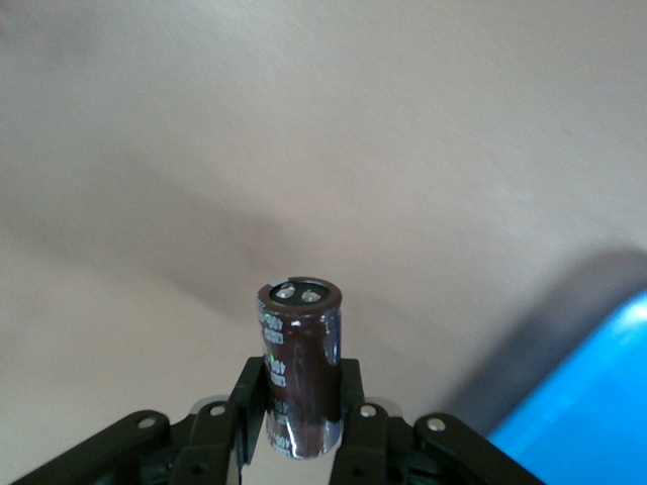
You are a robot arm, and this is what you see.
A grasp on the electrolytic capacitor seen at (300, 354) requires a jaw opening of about 2.6 centimetres.
